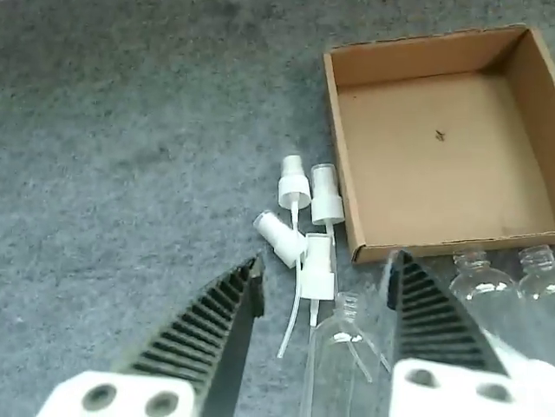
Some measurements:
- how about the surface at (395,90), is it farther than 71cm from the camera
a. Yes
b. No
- b
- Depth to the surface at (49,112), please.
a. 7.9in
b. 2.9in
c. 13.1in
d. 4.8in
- c
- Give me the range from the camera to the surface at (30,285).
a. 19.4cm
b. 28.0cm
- b
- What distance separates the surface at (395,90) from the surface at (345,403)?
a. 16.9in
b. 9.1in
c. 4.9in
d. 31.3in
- b
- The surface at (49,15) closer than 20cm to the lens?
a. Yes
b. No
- b
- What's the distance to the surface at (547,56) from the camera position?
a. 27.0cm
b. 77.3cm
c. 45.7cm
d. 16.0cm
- a
